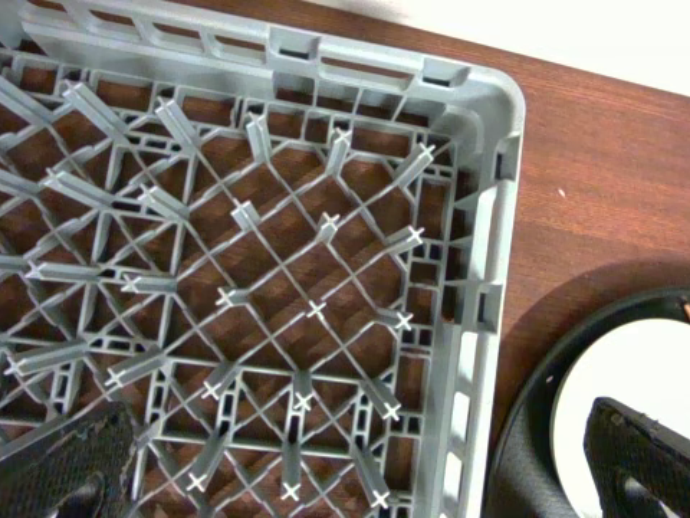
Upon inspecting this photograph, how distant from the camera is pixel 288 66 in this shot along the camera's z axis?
31.1 cm

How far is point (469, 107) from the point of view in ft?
1.057

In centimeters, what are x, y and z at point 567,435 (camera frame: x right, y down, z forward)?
(17.7, 14.0, 36.2)

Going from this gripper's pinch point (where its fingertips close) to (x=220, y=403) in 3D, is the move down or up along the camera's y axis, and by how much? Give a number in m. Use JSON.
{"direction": "down", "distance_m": 0.071}

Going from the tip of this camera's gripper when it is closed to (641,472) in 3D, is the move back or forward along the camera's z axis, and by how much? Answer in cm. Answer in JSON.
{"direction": "back", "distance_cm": 1.9}

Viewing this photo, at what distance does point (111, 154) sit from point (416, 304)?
253mm

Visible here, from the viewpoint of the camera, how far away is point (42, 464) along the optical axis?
0.234 feet

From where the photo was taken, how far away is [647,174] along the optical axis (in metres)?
0.408

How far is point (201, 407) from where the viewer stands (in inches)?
13.46

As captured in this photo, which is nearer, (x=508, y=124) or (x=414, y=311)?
(x=508, y=124)

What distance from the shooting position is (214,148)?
14.20 inches

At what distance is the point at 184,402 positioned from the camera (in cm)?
33.8

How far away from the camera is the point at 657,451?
0.071 m

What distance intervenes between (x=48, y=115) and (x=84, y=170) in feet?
0.149

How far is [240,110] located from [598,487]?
13.51 inches

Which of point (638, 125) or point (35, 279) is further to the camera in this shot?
point (638, 125)

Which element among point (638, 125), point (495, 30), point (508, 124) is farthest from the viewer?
point (638, 125)

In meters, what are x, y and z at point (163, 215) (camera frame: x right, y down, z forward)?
(-0.133, -0.032, 0.348)

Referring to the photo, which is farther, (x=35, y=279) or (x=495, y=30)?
(x=495, y=30)

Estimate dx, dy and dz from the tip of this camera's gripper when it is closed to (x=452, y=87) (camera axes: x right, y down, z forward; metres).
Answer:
(0.068, -0.147, 0.209)

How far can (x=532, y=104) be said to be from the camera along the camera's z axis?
0.401 metres

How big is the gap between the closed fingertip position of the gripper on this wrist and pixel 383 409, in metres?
0.247

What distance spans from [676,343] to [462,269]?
0.673ft

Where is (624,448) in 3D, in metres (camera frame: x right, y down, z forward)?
(0.050, 0.033, 0.080)

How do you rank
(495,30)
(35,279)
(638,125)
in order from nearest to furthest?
(35,279), (495,30), (638,125)

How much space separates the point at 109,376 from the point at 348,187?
0.713 feet

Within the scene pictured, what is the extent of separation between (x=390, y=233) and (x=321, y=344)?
101 millimetres
